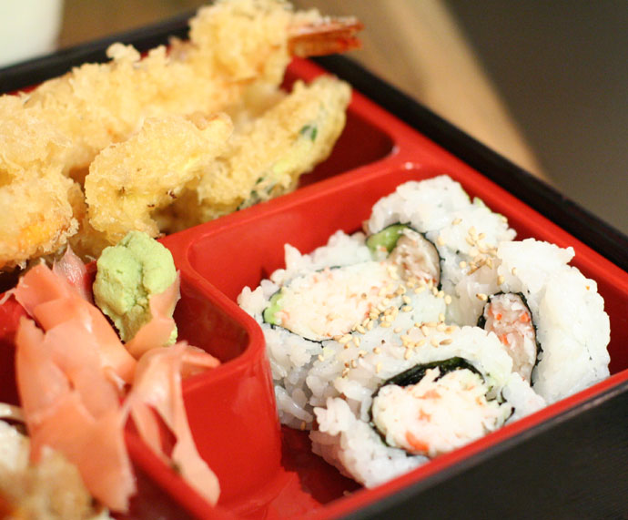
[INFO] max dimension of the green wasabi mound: 32 millimeters
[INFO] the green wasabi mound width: 21 millimeters
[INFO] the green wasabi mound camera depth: 353 millimeters
